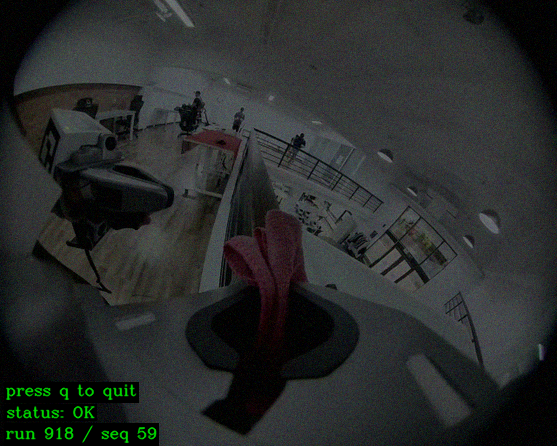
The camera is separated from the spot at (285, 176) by 428 cm.
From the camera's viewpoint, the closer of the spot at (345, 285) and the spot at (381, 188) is the spot at (345, 285).
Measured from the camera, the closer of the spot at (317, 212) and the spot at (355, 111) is the spot at (355, 111).
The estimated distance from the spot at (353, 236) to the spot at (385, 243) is 170 cm.
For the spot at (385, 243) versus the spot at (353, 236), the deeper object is the spot at (353, 236).
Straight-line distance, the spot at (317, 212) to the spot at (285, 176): 235 cm.
